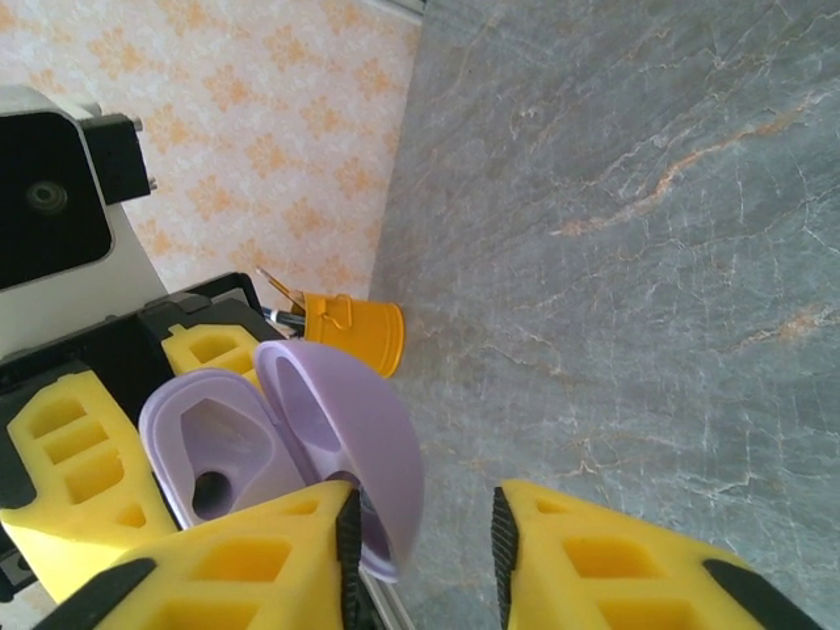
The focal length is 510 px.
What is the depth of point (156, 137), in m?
0.637
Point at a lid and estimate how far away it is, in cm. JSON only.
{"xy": [348, 440], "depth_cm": 8.3}
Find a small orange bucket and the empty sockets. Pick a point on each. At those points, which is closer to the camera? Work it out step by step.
Small orange bucket: pixel (355, 335), depth ~ 56.7 cm
Empty sockets: pixel (210, 453), depth ~ 9.2 cm
Compare the depths: 9.2 < 56.7
Closer to the camera: empty sockets
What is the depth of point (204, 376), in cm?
8.8
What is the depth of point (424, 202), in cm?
59.2
